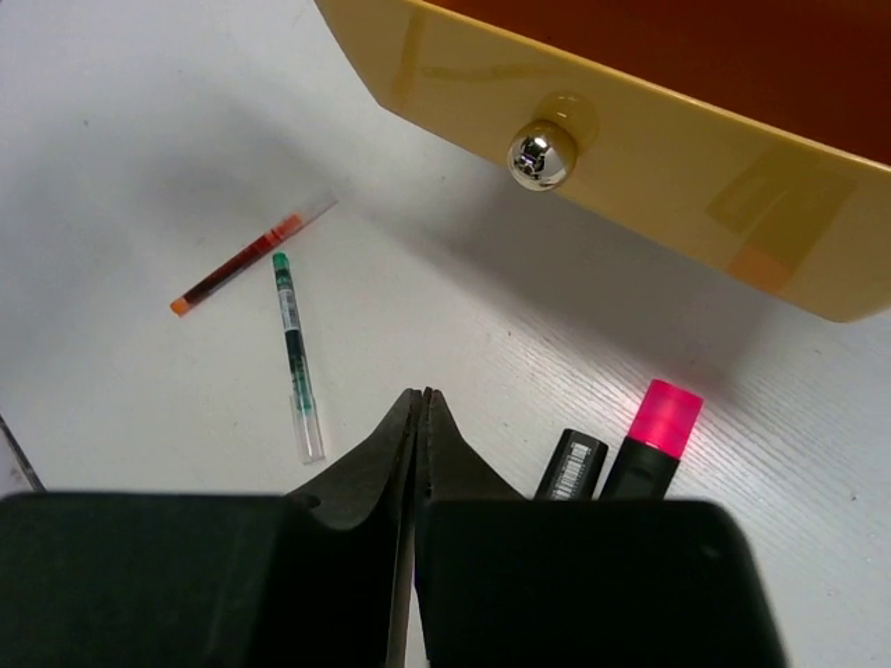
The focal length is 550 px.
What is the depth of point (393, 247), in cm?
35.0
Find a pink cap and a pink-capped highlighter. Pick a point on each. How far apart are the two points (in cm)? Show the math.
Pink cap: at (666, 416), depth: about 26.3 cm
Pink-capped highlighter: at (650, 451), depth: about 26.0 cm
Gap across the image: about 1.8 cm
Depth gap = 26.3 - 26.0 = 0.3 cm
Straight-line distance = sqrt(gap across the image^2 + depth gap^2) = sqrt(1.8^2 + 0.3^2) = 1.8 cm
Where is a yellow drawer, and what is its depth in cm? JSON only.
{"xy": [781, 209], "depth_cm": 14.8}
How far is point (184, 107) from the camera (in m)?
0.45
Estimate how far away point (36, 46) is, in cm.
53.7
